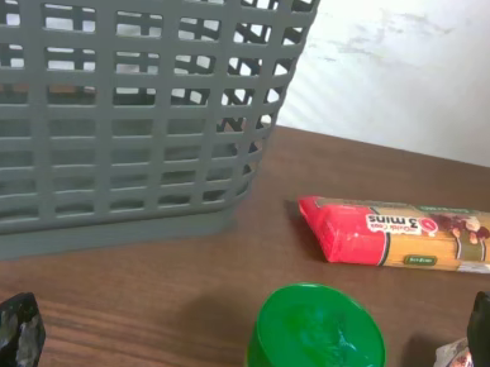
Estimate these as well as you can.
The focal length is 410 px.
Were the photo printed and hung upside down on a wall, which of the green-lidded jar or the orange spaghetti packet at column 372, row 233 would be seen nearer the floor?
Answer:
the orange spaghetti packet
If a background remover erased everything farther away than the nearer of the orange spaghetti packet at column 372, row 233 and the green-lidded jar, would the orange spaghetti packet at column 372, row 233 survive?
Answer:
no
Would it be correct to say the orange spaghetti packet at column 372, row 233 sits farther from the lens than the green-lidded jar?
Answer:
yes
